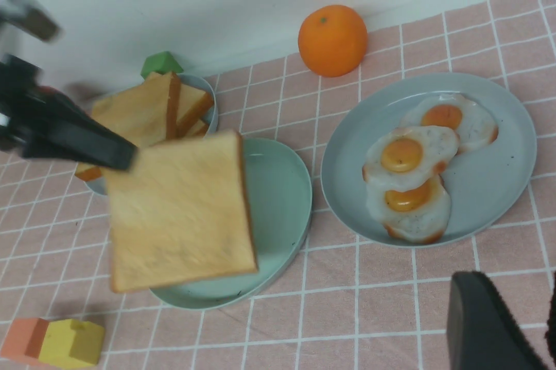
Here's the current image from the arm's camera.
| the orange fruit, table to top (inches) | 2.3 |
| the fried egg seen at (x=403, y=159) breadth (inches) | 3.0 |
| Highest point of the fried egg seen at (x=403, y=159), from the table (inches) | 0.9 |
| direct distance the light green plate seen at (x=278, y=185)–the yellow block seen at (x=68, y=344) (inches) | 9.2 |
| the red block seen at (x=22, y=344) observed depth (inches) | 16.8 |
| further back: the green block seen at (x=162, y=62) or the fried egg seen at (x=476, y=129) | green block |
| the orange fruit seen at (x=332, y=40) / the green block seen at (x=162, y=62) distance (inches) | 9.9 |
